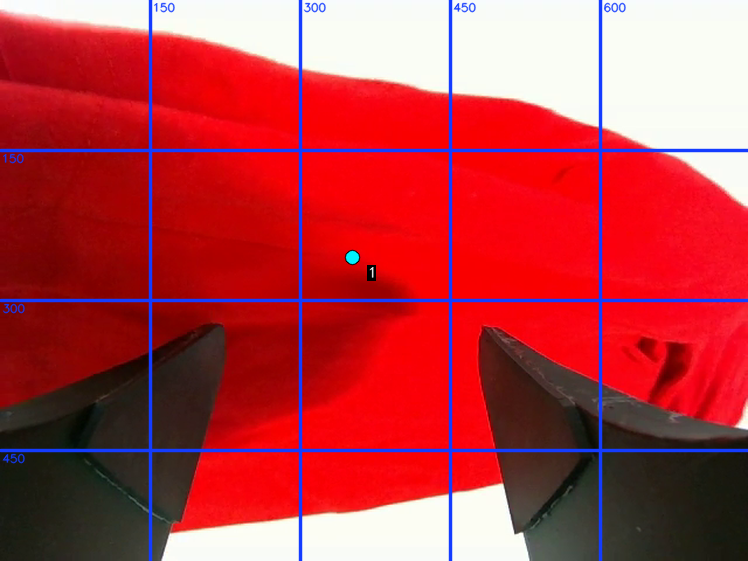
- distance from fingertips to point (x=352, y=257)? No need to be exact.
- I'd put it at 27 millimetres.
